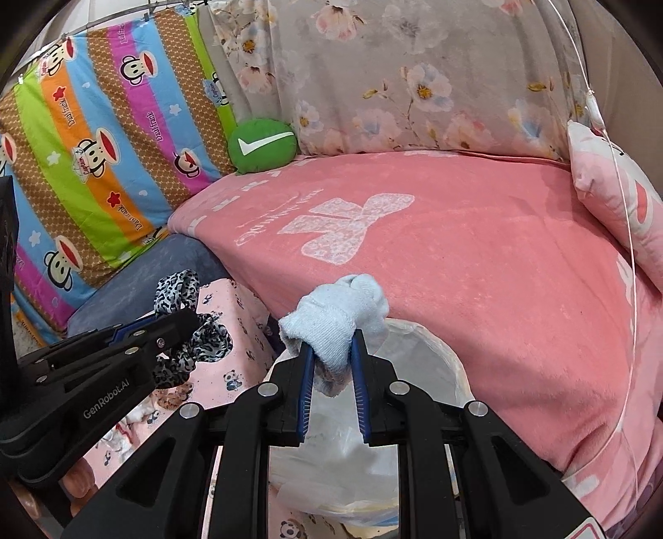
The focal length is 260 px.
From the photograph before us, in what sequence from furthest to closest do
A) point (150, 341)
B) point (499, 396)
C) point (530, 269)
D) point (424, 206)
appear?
point (424, 206) → point (530, 269) → point (499, 396) → point (150, 341)

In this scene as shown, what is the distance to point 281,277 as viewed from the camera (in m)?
0.47

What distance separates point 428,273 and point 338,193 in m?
0.39

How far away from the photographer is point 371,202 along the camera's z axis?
1.810 ft

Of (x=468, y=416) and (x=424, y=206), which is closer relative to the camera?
(x=468, y=416)

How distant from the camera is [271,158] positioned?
1110 millimetres

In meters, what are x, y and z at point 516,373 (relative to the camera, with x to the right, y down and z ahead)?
(0.206, 0.105, 0.219)

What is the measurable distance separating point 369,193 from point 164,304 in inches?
21.49

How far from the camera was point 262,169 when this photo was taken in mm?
1129

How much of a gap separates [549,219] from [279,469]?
56.4 cm

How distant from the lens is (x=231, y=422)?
0.06 metres

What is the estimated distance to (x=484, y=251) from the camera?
343 mm

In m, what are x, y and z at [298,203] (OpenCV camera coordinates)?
(-0.090, -0.200, 0.656)

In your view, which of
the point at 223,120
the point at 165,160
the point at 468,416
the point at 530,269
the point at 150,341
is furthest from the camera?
the point at 223,120

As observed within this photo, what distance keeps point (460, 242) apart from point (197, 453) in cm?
41.7

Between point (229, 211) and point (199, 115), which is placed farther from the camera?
point (199, 115)

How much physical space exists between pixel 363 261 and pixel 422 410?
33.8 centimetres

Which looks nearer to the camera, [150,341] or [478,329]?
[150,341]

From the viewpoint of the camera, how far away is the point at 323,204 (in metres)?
0.61

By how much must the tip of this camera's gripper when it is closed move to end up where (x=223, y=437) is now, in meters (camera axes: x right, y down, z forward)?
(-0.034, 0.011, -0.067)

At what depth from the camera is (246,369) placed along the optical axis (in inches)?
13.60

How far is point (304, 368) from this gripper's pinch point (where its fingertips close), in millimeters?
39

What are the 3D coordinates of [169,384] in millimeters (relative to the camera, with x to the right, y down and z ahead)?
(-104, 67, 130)

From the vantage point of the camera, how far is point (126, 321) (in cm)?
60.0

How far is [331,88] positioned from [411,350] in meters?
0.96

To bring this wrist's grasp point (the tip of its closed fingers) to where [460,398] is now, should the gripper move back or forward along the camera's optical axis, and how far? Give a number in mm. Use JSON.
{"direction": "forward", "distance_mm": 93}

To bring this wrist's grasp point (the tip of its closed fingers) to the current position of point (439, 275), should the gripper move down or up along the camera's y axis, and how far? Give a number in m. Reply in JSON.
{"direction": "up", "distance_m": 0.041}
